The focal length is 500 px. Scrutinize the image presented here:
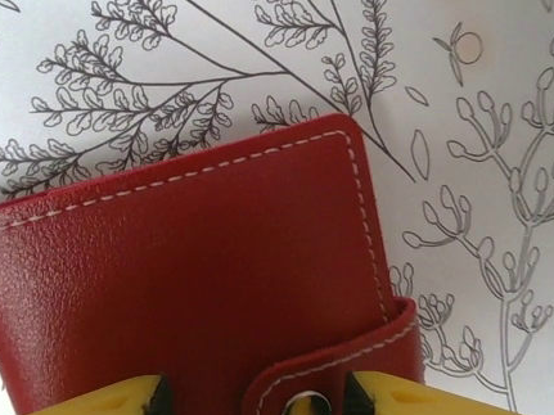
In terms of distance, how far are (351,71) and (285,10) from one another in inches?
0.74

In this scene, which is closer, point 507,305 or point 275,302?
point 275,302

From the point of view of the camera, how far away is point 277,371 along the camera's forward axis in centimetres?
9.3

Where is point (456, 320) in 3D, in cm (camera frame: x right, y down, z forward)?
(4.4, 2.8, 12.6)

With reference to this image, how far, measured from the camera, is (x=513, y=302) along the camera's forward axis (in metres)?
0.129

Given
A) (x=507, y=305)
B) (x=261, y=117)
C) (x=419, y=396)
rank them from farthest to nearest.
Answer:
(x=507, y=305) > (x=261, y=117) > (x=419, y=396)

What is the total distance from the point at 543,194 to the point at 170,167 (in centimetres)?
9.2

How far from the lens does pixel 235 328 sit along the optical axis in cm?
9.3

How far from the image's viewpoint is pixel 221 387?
94 millimetres

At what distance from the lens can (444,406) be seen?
7.6 centimetres

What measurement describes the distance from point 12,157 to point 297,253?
59 mm

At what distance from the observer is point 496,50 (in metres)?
0.115

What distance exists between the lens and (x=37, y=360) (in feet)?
0.283

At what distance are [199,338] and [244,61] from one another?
0.183 ft

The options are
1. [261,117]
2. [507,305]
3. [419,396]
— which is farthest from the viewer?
[507,305]

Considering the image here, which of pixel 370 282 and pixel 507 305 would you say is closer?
pixel 370 282

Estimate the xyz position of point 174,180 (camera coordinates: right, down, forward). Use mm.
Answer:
(-18, -5, 87)

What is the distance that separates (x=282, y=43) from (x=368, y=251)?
0.046 metres

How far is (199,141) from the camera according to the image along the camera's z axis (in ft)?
0.341

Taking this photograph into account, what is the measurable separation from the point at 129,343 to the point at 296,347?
0.102ft

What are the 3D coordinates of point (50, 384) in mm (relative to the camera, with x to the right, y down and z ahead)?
(-40, 32, 87)

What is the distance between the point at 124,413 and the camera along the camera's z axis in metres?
0.073

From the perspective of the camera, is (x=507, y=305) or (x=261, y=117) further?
(x=507, y=305)
